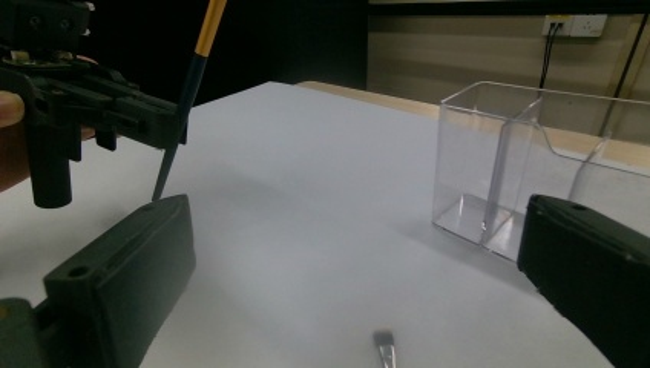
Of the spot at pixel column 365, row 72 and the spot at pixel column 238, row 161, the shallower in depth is the spot at pixel column 238, row 161.
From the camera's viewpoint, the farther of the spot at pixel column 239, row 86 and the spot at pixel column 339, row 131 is the spot at pixel column 239, row 86.
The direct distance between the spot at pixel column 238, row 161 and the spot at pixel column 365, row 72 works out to 121.0 cm.
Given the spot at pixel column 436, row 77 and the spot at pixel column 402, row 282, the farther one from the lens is the spot at pixel column 436, row 77.
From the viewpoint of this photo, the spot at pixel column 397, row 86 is 177.7 cm away.
